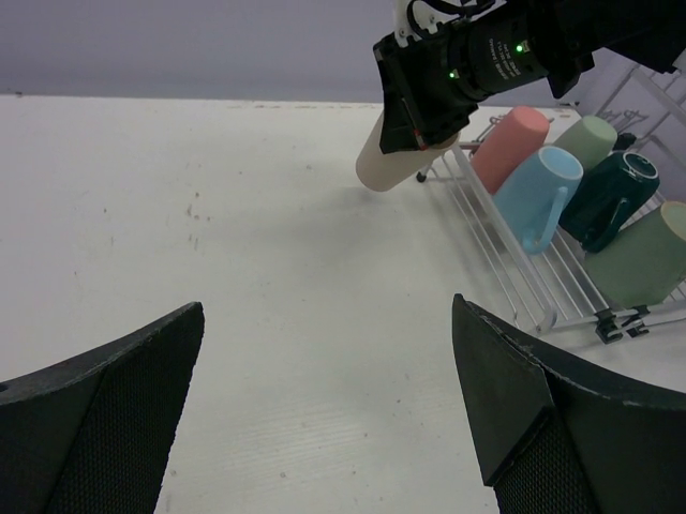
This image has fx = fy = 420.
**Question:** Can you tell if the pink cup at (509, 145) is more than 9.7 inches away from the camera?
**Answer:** Yes.

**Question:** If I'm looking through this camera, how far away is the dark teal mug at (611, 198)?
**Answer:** About 20.4 inches.

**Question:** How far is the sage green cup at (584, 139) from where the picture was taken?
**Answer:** About 21.9 inches.

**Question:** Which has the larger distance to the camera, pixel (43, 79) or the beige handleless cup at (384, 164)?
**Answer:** Pixel (43, 79).

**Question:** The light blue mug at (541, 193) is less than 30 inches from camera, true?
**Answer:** Yes.

